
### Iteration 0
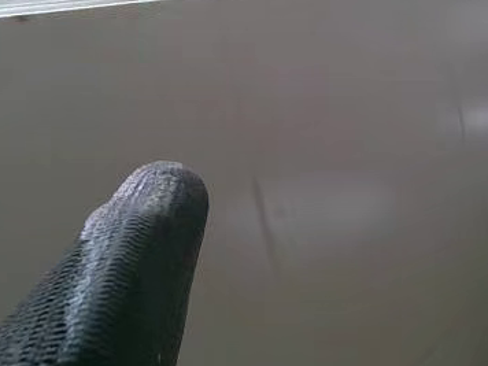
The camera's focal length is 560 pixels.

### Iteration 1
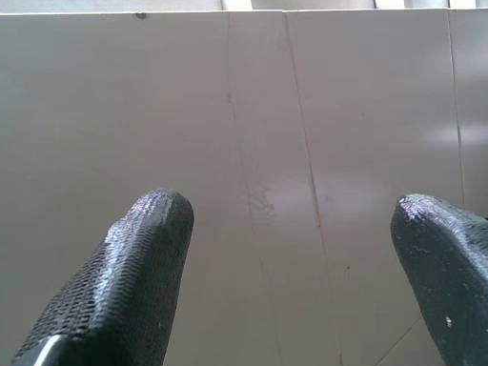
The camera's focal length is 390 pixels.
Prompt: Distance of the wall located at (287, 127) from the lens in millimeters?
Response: approx. 209 millimetres

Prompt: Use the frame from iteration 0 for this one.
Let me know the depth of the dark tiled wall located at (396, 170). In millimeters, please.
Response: approx. 341 millimetres

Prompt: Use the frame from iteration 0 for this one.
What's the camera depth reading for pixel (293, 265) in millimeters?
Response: approx. 285 millimetres

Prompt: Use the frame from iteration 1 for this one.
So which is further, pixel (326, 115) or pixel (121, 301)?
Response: pixel (326, 115)

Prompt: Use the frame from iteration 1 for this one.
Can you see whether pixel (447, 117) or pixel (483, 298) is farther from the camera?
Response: pixel (447, 117)

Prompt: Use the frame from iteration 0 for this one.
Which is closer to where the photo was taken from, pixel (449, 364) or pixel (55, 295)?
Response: pixel (55, 295)

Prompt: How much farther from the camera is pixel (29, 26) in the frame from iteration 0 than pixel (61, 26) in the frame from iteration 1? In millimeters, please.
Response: 60 millimetres

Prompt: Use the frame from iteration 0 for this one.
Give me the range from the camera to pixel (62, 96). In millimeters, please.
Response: approx. 205 millimetres

